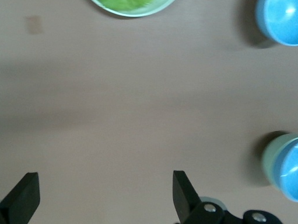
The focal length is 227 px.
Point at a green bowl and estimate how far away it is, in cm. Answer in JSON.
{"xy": [268, 163], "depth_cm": 47.5}
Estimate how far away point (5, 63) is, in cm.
39.1
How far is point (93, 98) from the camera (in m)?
0.428
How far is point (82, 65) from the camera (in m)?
0.412
